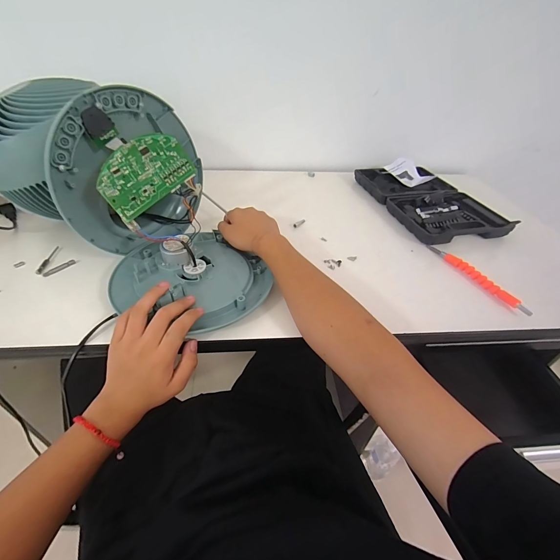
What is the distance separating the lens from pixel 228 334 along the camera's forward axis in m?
0.408

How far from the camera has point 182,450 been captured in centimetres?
38.5

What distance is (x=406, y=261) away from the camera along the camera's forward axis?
538 mm

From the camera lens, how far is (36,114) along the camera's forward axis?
43.3cm

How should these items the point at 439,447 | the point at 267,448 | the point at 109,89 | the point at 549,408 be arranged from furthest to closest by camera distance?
the point at 549,408 > the point at 109,89 > the point at 267,448 > the point at 439,447

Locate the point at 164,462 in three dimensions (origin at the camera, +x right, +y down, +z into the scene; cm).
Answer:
(-14.4, 22.9, 37.5)

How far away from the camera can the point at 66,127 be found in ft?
1.247

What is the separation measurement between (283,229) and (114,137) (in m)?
0.320

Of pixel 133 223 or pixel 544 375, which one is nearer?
pixel 133 223

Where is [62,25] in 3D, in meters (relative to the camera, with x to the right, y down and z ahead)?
(-0.657, -0.767, 0.901)

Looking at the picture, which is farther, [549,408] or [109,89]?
[549,408]

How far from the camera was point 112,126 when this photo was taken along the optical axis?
1.357 ft

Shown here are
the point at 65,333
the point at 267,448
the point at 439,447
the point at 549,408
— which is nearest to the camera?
the point at 439,447

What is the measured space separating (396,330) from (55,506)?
1.428ft

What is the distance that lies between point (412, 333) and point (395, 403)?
0.499 ft

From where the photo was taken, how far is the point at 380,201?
2.275 ft

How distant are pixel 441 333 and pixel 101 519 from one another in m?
0.496

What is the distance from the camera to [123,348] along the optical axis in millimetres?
357

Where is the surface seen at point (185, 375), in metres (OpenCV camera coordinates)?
(-0.118, 0.119, 0.374)

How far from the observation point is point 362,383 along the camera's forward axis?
12.85 inches

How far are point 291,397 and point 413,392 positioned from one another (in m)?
0.236

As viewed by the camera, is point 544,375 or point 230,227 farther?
point 544,375

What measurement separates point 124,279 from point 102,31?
986 millimetres
